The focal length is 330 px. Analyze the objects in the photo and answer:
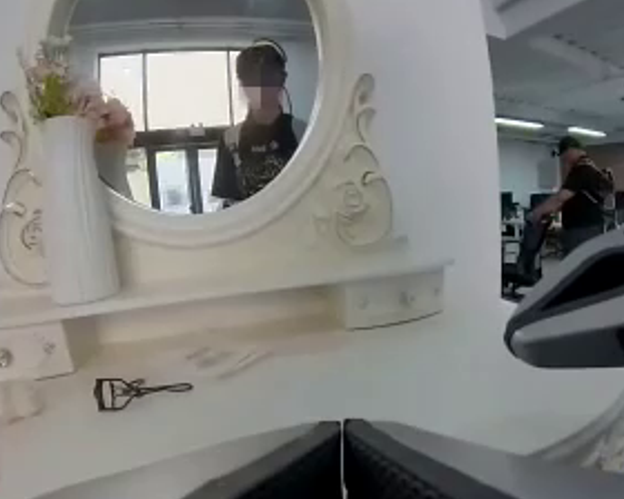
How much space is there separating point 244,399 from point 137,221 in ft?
1.05

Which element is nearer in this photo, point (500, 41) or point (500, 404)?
point (500, 404)

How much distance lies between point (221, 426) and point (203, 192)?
38.0 centimetres

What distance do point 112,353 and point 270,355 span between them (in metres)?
0.24

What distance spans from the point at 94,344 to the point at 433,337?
0.49 meters

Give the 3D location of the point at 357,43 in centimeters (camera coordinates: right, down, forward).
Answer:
(7.8, -37.8, 55.8)

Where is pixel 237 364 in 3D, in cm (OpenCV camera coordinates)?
(-9.3, 13.9, 39.4)

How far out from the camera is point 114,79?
0.49m

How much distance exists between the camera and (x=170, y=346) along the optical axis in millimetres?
462

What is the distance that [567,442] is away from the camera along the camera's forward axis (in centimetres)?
19.3

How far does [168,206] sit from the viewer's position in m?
0.53

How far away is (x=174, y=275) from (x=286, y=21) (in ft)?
1.60

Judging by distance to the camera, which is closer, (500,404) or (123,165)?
(500,404)

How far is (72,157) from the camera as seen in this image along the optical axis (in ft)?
1.24

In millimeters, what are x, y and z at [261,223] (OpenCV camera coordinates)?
(-80, -41, 536)

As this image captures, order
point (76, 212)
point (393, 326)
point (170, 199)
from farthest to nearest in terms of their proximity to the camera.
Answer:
point (170, 199) > point (393, 326) > point (76, 212)

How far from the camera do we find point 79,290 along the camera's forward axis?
38.2 centimetres

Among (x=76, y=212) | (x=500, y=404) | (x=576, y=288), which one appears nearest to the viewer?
(x=576, y=288)

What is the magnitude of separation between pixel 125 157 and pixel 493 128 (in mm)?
751

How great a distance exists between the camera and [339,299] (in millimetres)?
495

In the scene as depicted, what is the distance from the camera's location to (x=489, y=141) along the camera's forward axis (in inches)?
26.96

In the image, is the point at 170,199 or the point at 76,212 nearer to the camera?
the point at 76,212

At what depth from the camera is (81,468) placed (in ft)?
0.69
